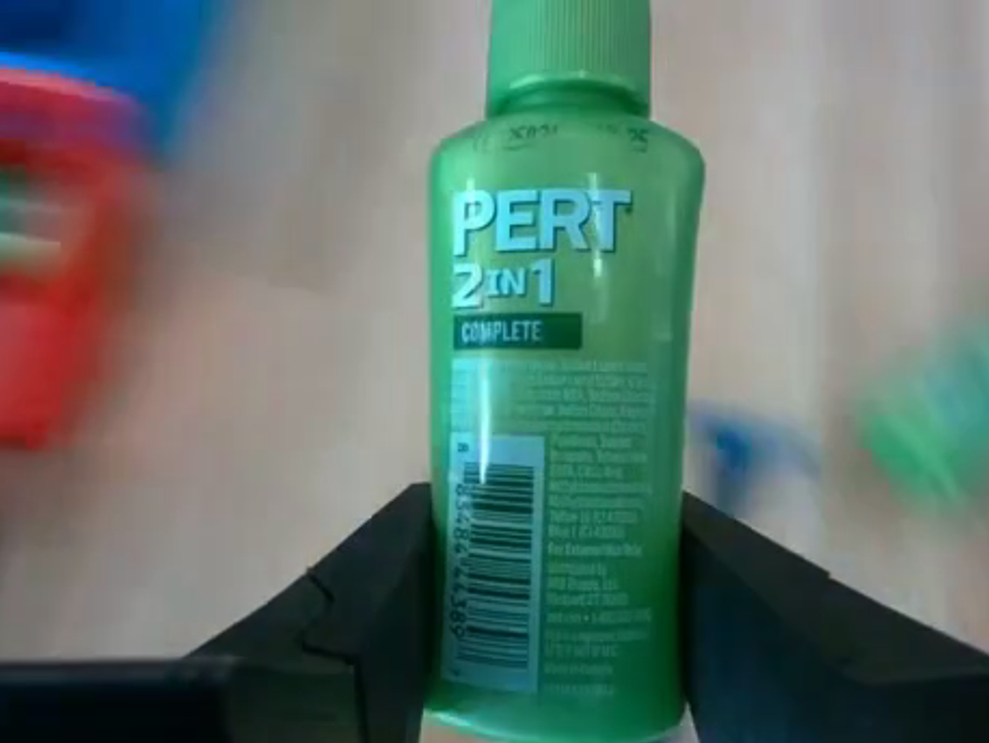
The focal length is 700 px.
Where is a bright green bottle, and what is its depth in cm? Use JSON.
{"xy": [564, 389], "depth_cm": 8.1}
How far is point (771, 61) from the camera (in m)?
0.280
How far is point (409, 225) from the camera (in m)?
0.253
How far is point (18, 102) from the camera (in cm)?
20.6
